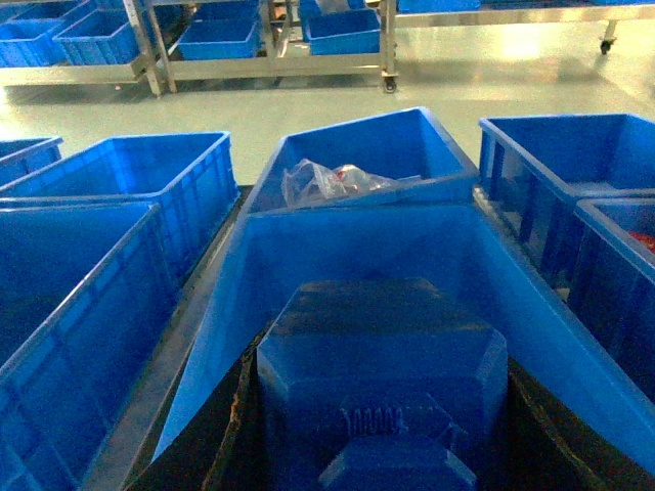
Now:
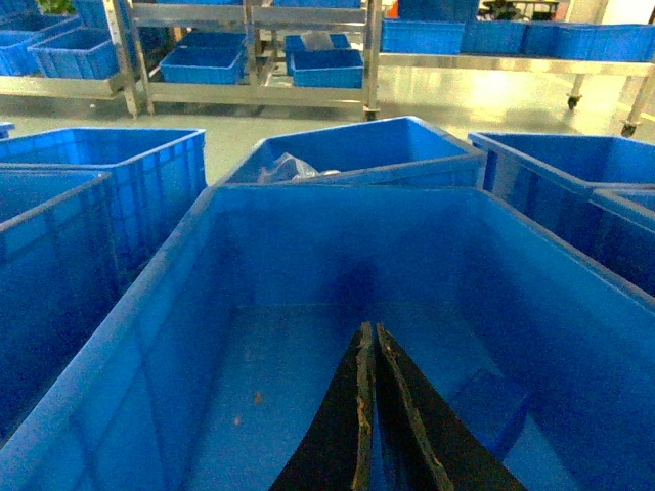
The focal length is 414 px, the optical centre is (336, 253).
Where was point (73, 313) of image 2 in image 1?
[143, 326]
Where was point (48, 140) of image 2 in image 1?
[94, 154]
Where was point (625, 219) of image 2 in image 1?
[600, 234]
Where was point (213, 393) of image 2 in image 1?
hidden
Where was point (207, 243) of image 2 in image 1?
[244, 273]
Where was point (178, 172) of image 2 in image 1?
[210, 179]
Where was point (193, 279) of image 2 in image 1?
[237, 309]
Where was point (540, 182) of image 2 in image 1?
[538, 183]
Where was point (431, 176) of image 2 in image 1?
[432, 193]
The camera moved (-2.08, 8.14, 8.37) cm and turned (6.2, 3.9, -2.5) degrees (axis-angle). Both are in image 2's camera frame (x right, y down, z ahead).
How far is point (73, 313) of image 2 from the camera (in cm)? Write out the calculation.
Match in image 1: (143, 326)
Lens distortion: small
Corrected for the turn = (143, 326) rotated by (-6.2, -3.9, 2.5) degrees = (98, 367)
Parallax in y = 367 - 313 = 54 px
Pixels from centre = 367 - 253 = 114 px
Depth = (focal length * move down - pixels from centre * move ahead) / parallax = (414 * 8.14 - 114 * 8.37) / 54 = (3369.96 - 954.18) / 54 = 2415.78 / 54 = 44.7 cm
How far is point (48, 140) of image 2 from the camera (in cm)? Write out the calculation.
Match in image 1: (94, 154)
Lens distortion: small
Corrected for the turn = (94, 154) rotated by (-6.2, -3.9, 2.5) degrees = (64, 186)
Parallax in y = 186 - 140 = 46 px
Pixels from centre = 186 - 253 = -67 px
Depth = (focal length * move down - pixels from centre * move ahead) / parallax = (414 * 8.14 - (-67) * 8.37) / 46 = (3369.96 - (-560.79)) / 46 = 3930.75 / 46 = 85.5 cm
